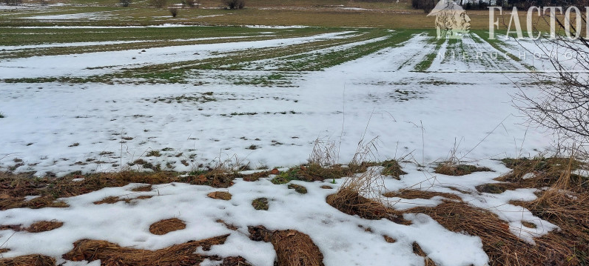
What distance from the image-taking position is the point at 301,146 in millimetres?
7101

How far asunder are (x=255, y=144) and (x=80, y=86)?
302 inches

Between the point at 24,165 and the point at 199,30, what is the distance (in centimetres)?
3408

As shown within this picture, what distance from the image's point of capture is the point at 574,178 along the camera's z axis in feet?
15.6

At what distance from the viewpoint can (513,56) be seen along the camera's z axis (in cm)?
2334

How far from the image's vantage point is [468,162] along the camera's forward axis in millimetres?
6121

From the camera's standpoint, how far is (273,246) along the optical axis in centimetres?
321

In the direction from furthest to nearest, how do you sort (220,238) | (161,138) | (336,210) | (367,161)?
(161,138), (367,161), (336,210), (220,238)

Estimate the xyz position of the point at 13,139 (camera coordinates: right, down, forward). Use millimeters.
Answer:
(-5127, 121, 6627)

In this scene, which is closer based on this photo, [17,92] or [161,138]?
[161,138]

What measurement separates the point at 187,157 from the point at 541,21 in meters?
5.89

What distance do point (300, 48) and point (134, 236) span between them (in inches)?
873

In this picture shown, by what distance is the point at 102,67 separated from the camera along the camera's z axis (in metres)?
14.8

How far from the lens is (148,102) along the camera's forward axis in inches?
390

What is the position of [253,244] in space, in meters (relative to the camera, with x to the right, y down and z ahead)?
(-0.36, 0.97, 3.21)

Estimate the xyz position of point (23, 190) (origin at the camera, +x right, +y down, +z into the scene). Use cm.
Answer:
(-315, 67, 422)

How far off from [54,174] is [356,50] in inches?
875

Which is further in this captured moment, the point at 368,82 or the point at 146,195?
the point at 368,82

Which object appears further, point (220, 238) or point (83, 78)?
point (83, 78)

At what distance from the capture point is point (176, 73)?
14.4 metres

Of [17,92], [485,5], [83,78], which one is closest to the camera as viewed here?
[17,92]

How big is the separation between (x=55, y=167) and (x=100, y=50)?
16.2m

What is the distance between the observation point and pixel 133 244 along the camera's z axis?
309cm
